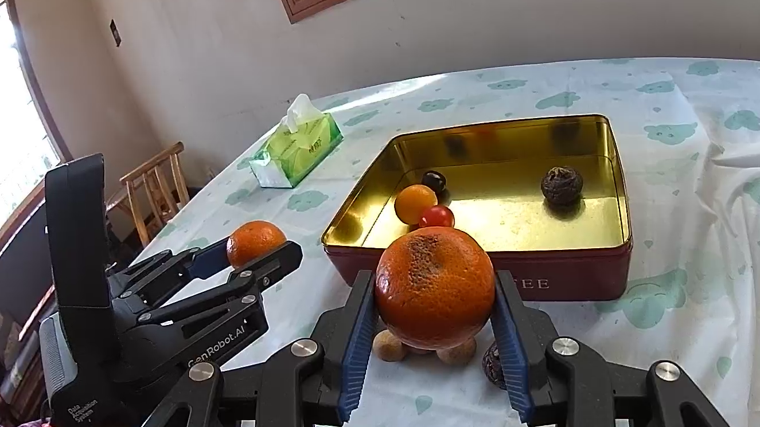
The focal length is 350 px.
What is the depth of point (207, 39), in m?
1.119
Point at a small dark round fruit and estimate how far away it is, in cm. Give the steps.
Location: (561, 184)
Edges: (562, 167), (562, 206)
Size in pixels = 206 − 167 = 39 px
True size ≈ 3.4 cm
Depth = focal length × true size ÷ size in pixels = 350 × 3.4 ÷ 39 = 30.5 cm
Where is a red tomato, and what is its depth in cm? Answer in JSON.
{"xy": [437, 215], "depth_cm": 30.1}
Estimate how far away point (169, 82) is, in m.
1.471
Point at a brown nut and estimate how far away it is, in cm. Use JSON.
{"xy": [459, 355], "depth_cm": 20.1}
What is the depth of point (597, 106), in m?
0.420
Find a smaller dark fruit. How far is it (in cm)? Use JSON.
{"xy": [434, 179], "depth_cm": 36.0}
